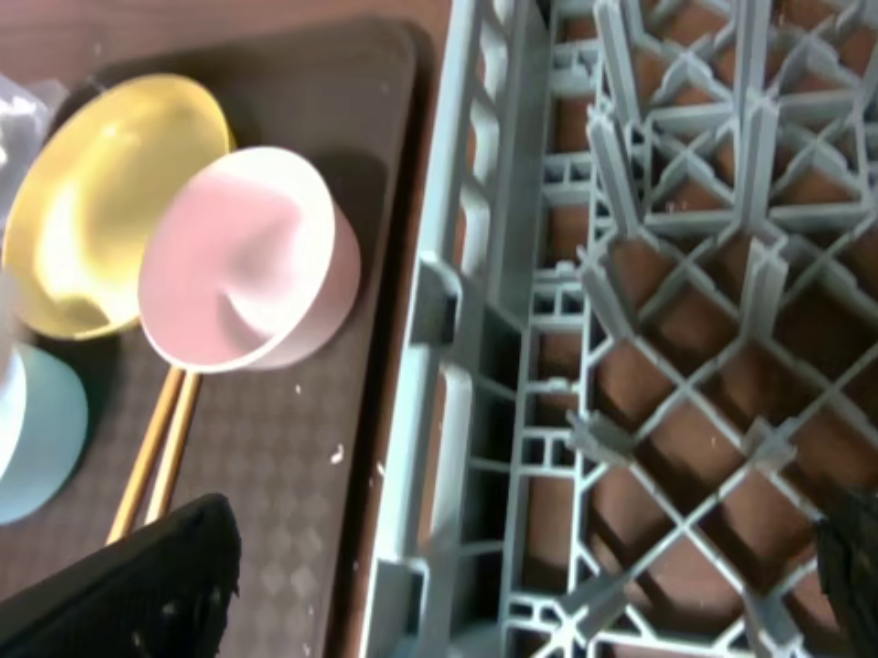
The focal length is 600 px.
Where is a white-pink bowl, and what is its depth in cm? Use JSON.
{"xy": [251, 258], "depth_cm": 34.2}
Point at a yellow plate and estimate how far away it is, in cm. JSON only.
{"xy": [128, 148], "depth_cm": 41.5}
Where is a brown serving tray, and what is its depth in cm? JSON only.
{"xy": [311, 84], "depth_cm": 38.1}
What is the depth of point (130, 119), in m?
0.415
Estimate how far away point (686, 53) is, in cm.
28.1
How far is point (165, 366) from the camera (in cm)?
34.9
